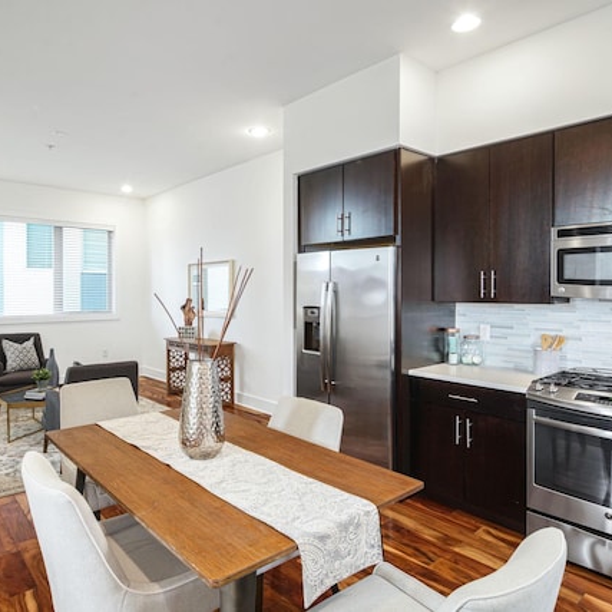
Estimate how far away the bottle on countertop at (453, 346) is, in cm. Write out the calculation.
Opposite edges: (454, 327), (452, 364)
Actual size ~ 27.2 cm
Size in pixels = sqrt((454 - 452)**2 + (364 - 327)**2) = 37 px
Focal length ~ 470 px
Depth = focal length * actual size / size in pixels = 470 * 27.2 / 37 = 345.5 cm
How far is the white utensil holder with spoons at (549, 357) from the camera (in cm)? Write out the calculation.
Opposite edges: (544, 333), (544, 375)
Actual size ~ 26.9 cm
Size in pixels = 375 - 333 = 42 px
Depth = focal length * actual size / size in pixels = 470 * 26.9 / 42 = 301.0 cm
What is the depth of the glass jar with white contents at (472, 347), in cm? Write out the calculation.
Opposite edges: (472, 333), (472, 365)
Actual size ~ 22.7 cm
Size in pixels = 365 - 333 = 32 px
Depth = focal length * actual size / size in pixels = 470 * 22.7 / 32 = 333.4 cm
